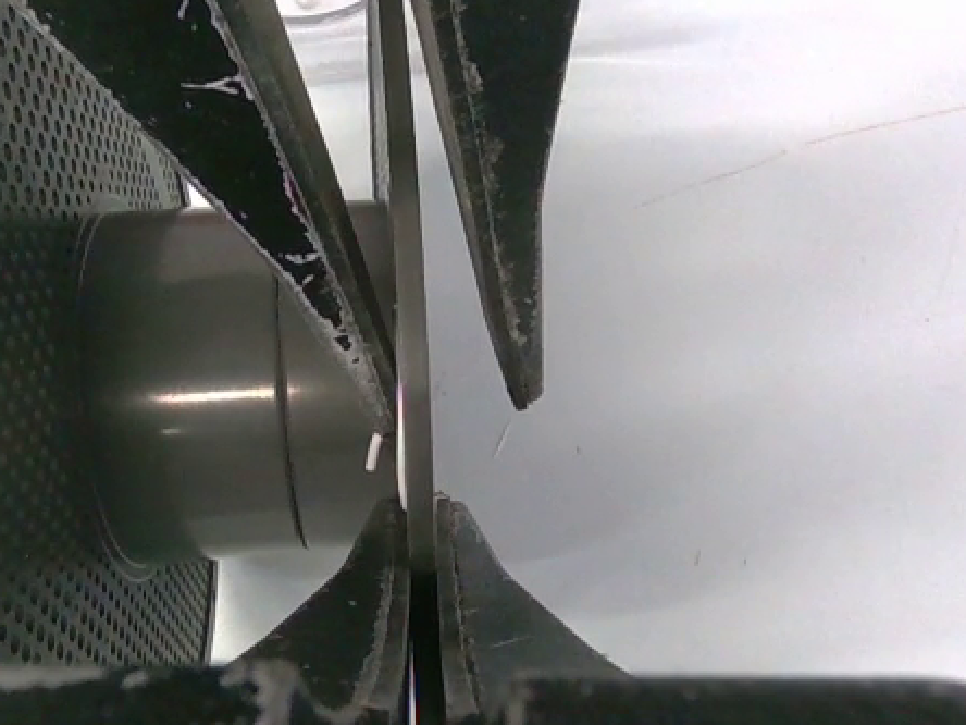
Seen from the camera, the perforated flange lies at a depth of 14.2 cm.
Seen from the camera, the smooth grey hub located at (229, 429) lies at a depth of 16.2 cm.
The side of the gripper that the smooth grey hub located at (229, 429) is on is the left.
The side of the gripper that the perforated flange is on is the left.
